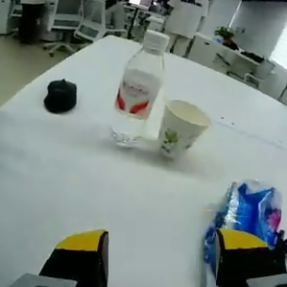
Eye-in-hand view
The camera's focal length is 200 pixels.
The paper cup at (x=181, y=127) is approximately 9cm in width.
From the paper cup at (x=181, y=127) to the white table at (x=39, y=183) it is 21cm.
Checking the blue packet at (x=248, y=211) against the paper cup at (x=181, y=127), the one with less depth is the blue packet.
